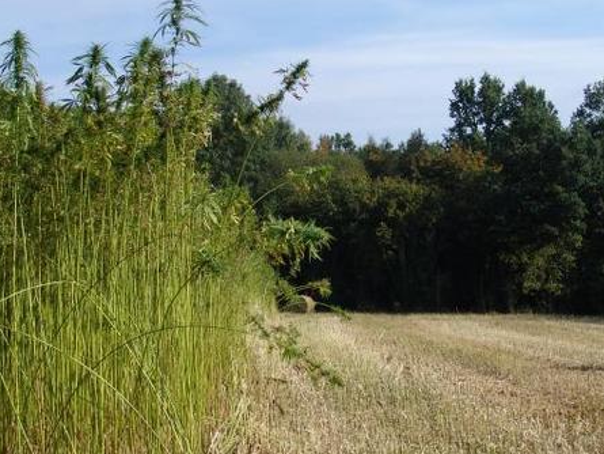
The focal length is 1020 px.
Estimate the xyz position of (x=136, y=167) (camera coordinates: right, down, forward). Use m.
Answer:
(-1.02, -0.36, 6.39)

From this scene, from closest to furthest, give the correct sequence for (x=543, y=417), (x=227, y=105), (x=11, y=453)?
(x=11, y=453) → (x=543, y=417) → (x=227, y=105)

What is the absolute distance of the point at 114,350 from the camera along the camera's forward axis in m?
5.72

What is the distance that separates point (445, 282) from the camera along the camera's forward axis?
3788 cm

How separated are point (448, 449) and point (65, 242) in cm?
346

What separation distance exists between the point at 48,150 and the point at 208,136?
48.0 inches

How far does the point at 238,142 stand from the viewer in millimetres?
8372

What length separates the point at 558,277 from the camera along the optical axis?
1394 inches

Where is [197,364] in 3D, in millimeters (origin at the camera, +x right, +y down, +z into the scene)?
(-658, 870, 6464)

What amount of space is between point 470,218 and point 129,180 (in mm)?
31599

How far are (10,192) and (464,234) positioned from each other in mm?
32188

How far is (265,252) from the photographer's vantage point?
7747 mm

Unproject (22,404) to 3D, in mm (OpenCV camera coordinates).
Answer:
(-1558, 991, 5777)

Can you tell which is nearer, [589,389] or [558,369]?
[589,389]

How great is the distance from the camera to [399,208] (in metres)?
37.9

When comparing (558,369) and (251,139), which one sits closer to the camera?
(251,139)

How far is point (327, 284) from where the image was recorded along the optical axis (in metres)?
7.27

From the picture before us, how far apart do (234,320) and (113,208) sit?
1.95 m

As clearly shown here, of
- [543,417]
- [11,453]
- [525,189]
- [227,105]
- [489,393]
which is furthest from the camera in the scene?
[525,189]

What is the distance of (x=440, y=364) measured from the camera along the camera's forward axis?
48.3 feet

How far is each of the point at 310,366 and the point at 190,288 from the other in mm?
1211

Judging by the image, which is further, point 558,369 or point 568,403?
point 558,369

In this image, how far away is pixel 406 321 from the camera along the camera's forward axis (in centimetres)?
2827
